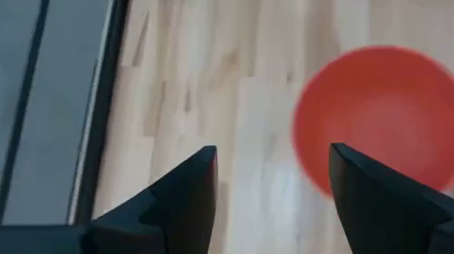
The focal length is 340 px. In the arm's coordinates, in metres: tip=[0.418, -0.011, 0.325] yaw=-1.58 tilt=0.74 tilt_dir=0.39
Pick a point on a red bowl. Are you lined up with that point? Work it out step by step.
Red bowl: pixel (383, 103)
Spot straight below the gripper: (341, 197)
Gap right in the picture ≈ 0.057 m
Gap up in the picture ≈ 0.094 m
Picture right, in the arm's axes = (cos(yaw), sin(yaw)) = (cos(-1.58), sin(-1.58)) = (-0.009, -1.000)
Picture up, in the arm's axes = (-sin(yaw), cos(yaw)) = (1.000, -0.009)
Move = gap right × picture right + gap up × picture up = 0.057 × (-0.009, -1.000) + 0.094 × (1.000, -0.009) = (0.093, -0.058) m
Target = tip + move = (0.418, -0.011) + (0.093, -0.058) = (0.511, -0.069) m
Length of the move = √(0.093² + (-0.058)²) = 0.110 m
Lined up (within 0.02 m)? 0.110 ≥ 0.02, so no
